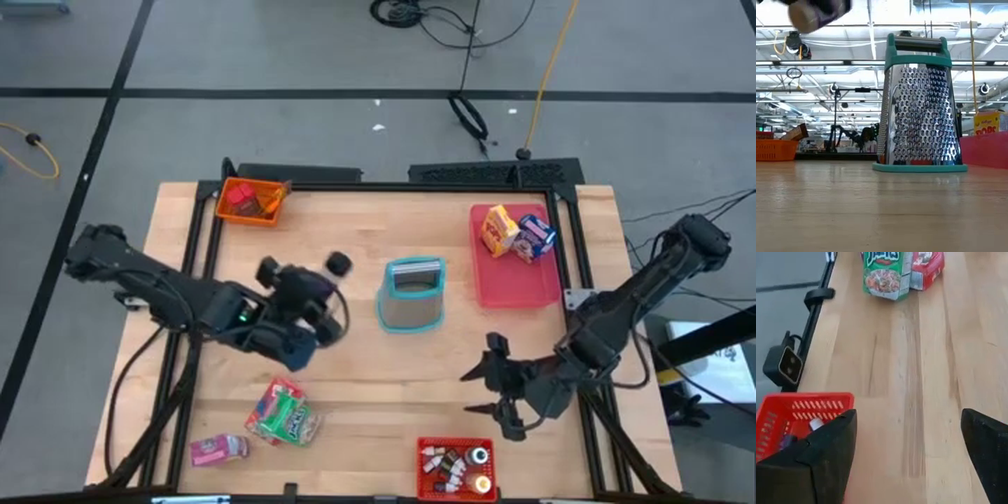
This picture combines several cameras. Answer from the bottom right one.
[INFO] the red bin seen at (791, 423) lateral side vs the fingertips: Left.
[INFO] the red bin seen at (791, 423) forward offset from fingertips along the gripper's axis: 16 centimeters.
